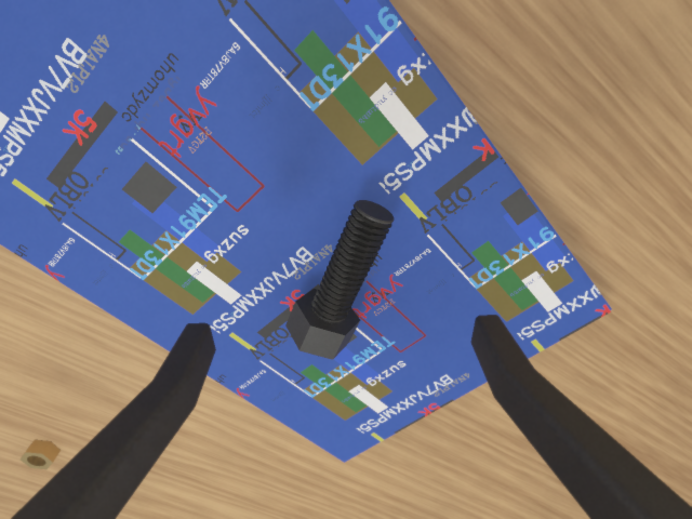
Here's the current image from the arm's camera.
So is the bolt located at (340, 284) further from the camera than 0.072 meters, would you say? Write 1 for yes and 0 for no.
1
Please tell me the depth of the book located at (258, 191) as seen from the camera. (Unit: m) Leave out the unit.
0.154
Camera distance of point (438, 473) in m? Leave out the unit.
0.270
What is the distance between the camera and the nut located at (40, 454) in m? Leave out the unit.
0.238
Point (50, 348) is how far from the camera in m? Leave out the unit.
0.207
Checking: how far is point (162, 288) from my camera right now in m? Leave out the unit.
0.176
